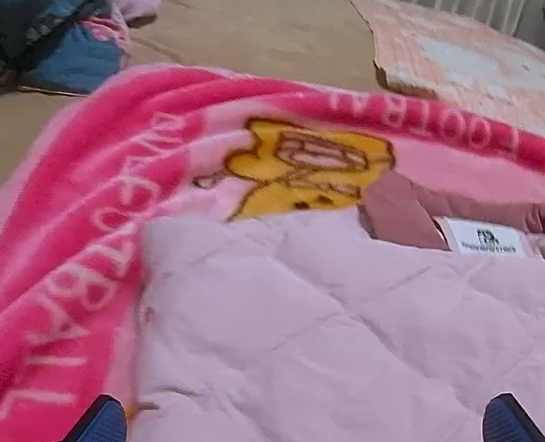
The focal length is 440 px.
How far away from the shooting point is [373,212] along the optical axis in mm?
322

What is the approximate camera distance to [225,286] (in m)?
0.218

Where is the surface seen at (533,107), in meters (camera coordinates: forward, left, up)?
(0.738, -0.505, 0.241)

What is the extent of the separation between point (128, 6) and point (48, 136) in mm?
449

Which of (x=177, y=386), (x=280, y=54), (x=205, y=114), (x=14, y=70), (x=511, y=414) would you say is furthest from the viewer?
(x=280, y=54)

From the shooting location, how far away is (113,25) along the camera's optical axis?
0.647m

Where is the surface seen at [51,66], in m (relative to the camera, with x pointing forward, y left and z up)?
(0.527, 0.304, 0.221)

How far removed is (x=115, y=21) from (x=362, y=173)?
1.701 ft

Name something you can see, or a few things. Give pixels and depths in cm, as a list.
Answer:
- bright pink cartoon blanket (74, 225): 32.3 cm
- peach towel (481, 63): 90.7 cm
- pale pink quilted jacket (317, 383): 18.1 cm

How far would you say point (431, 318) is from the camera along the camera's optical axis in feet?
0.669

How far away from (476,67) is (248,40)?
500 mm

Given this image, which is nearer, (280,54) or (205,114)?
(205,114)

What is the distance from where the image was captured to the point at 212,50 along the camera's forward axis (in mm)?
690

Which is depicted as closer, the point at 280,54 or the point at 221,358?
the point at 221,358

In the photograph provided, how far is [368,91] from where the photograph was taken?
2.068 ft

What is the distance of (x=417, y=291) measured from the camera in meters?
0.218

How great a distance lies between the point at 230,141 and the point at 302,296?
0.804 ft

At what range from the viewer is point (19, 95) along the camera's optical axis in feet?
1.731
